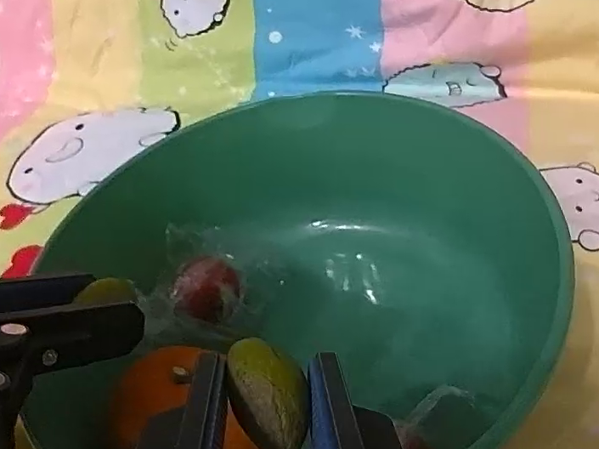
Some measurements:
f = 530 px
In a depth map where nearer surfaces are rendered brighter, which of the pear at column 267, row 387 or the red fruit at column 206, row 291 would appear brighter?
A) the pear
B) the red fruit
A
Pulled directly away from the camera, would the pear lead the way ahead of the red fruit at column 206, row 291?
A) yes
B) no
B
